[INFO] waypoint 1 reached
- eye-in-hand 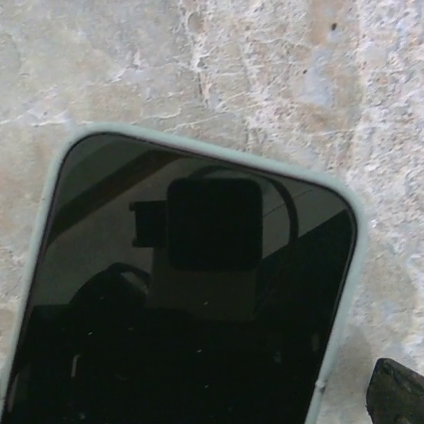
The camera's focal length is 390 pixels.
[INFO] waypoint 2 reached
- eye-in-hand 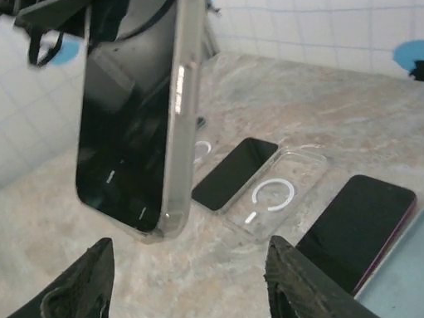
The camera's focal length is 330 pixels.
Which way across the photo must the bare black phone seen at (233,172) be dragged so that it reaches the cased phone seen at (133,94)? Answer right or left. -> Left
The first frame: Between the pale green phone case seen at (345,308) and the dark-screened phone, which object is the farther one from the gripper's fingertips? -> The pale green phone case
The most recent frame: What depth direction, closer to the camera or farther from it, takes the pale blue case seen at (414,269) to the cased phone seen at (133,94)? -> Closer
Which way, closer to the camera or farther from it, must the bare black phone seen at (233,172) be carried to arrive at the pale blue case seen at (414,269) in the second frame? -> Closer
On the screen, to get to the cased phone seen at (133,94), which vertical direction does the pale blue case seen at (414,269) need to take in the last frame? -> Up
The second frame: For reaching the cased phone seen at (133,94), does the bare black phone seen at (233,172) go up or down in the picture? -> Up
